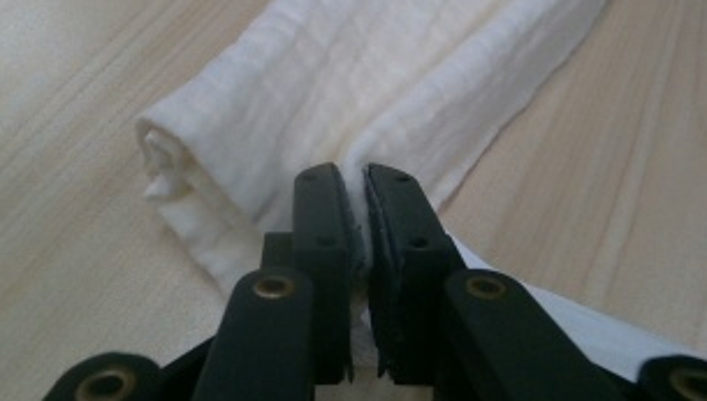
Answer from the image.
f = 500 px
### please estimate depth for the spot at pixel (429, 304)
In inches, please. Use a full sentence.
The camera's distance to the spot at pixel (429, 304) comes out to 3.1 inches.

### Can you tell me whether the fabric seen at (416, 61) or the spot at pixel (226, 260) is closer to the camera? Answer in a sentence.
The nearer to the camera, of the fabric seen at (416, 61) and the spot at pixel (226, 260), is the spot at pixel (226, 260).

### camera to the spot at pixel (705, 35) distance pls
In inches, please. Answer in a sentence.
From where the picture was taken, the spot at pixel (705, 35) is about 6.4 inches away.

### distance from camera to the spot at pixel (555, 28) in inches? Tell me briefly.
The spot at pixel (555, 28) sits 6.0 inches from the camera.

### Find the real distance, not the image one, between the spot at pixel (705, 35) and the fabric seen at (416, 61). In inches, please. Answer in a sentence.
As the crow flies, the spot at pixel (705, 35) to the fabric seen at (416, 61) is 3.9 inches.

